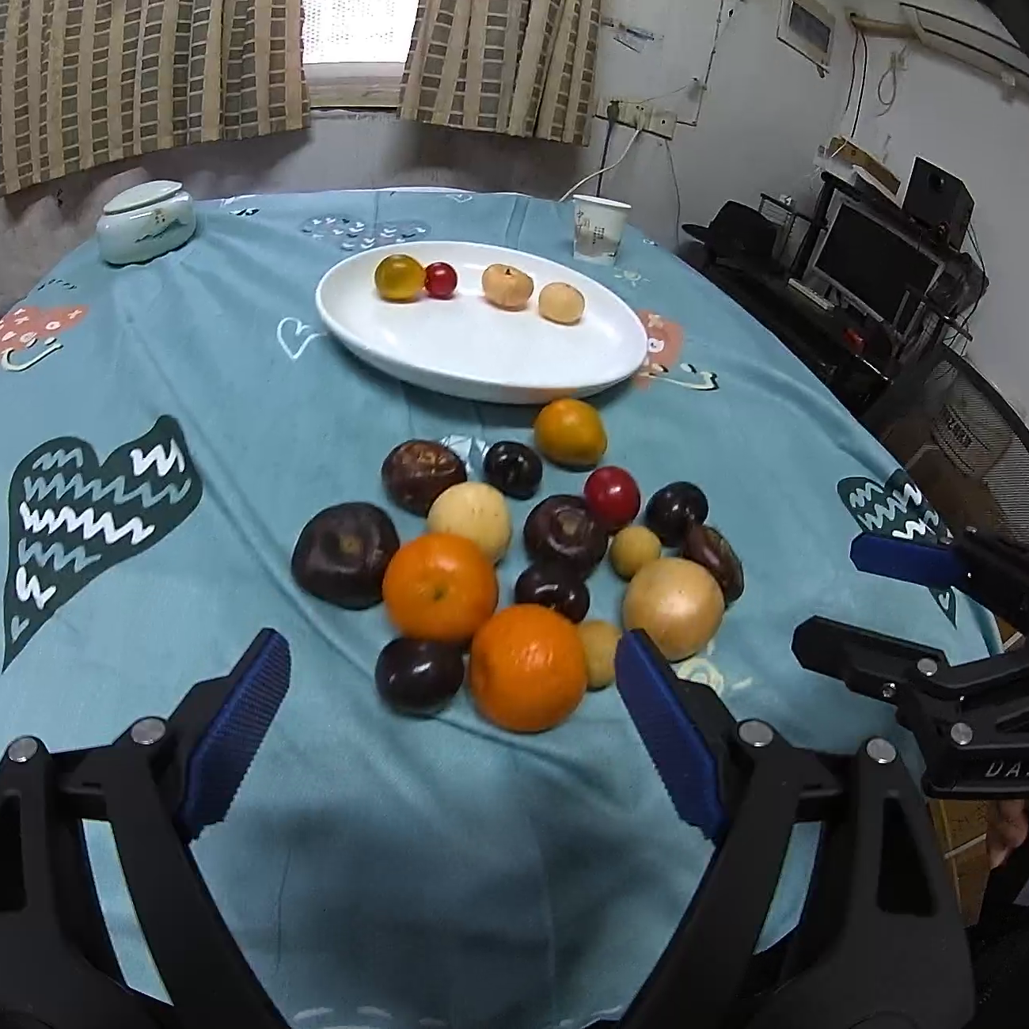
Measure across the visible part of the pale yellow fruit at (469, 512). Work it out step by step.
Actual size ≈ 3.5 cm
Endpoints: (438, 497), (510, 533)
Size in pixels = sqrt((510 - 438)^2 + (533 - 497)^2) = 80 px
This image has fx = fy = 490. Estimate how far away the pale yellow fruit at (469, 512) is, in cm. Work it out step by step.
Depth = focal length * actual size / size in pixels = 490 * 3.5 / 80 = 21.4 cm
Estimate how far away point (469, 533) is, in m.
0.20
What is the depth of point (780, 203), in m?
1.00
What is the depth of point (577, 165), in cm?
104.5
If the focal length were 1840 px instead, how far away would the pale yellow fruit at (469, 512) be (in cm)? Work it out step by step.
Depth = focal length * actual size / size in pixels = 1840 * 3.5 / 80 = 80.5 cm
